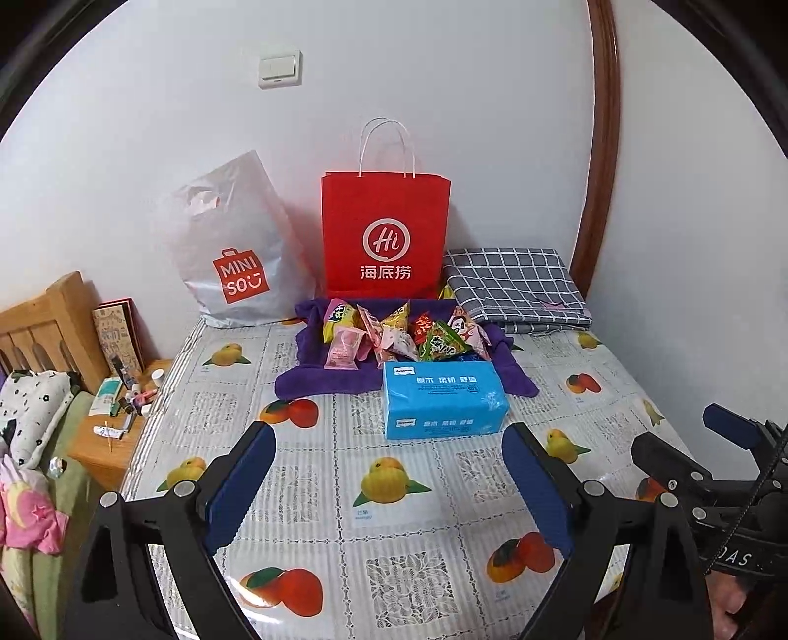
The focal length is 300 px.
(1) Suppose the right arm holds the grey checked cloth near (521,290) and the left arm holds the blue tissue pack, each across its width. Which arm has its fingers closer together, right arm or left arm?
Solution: left arm
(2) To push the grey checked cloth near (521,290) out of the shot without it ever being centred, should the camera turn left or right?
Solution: left
